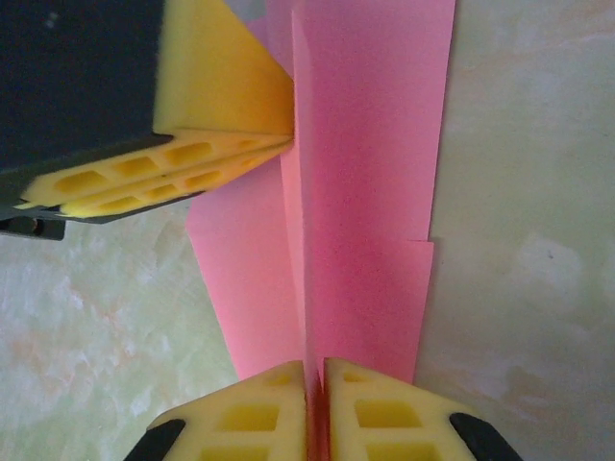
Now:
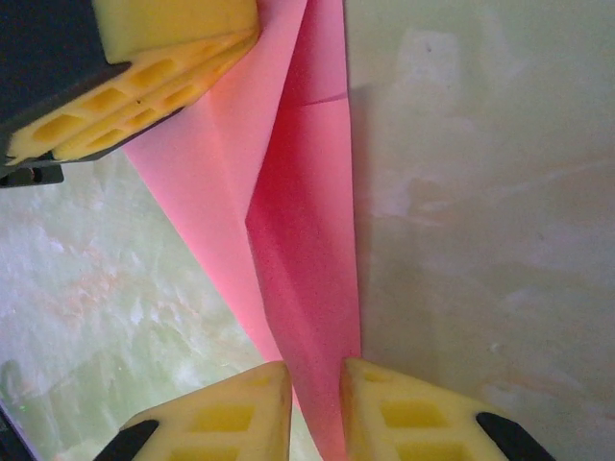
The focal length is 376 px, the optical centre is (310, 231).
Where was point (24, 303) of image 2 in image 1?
[2, 346]
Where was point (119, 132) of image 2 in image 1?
moved
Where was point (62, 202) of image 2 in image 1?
[105, 262]
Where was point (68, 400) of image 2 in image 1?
out of view
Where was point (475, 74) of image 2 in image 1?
[591, 293]
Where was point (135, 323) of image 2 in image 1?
[134, 414]
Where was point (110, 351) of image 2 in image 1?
[85, 436]
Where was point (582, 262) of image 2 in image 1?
out of view
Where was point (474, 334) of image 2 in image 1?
out of view
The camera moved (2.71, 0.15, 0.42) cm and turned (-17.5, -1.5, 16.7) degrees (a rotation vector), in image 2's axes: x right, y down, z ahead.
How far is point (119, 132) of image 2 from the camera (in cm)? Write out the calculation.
In image 1: it moved, so can't triangulate
Estimated depth ≈ 10.0 cm
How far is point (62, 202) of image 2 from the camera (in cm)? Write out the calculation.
In image 1: (105, 262)
Lens distortion: small
Corrected for the turn = (105, 262) rotated by (17.5, 1.5, -16.7) degrees = (119, 204)
Disparity in x = 119 − 62 = 57 px
Pixels from centre = 119 − 310 = -191 px
Depth = (focal length × move right − pixels from centre × move ahead) ÷ disparity = (376 × 2.71 − (-191) × 0.42) ÷ 57 = (1018.96 − (-80.22)) ÷ 57 = 1099.18 ÷ 57 = 19.3 cm
